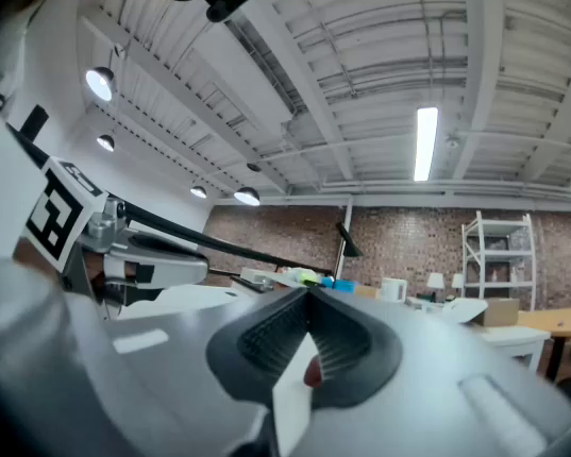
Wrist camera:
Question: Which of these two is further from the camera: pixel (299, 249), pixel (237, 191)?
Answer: pixel (299, 249)

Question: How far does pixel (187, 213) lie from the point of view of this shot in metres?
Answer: 5.37

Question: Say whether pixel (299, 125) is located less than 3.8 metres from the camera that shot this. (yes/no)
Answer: Yes

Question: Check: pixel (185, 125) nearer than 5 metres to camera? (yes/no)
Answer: Yes

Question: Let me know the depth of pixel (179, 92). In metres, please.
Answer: 1.85

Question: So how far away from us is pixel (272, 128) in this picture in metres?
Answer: 2.07

